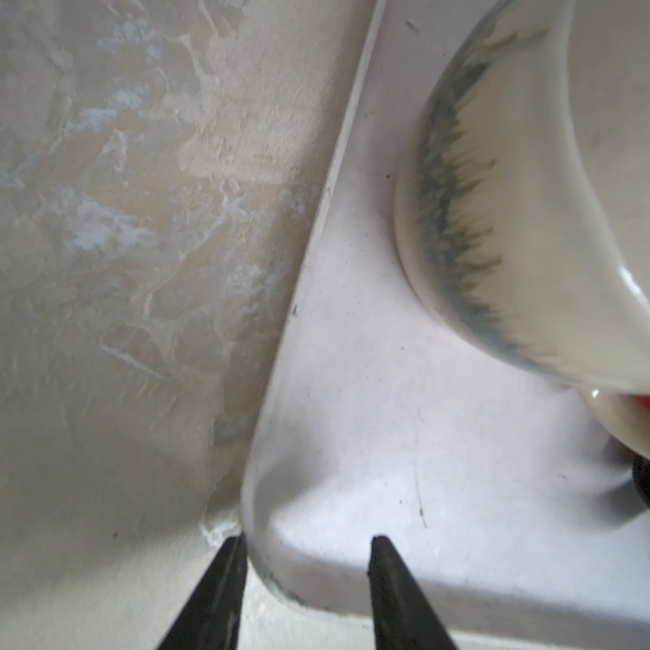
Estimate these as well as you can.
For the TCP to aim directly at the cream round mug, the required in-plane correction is 4.8 centimeters to the right and 7.9 centimeters up.
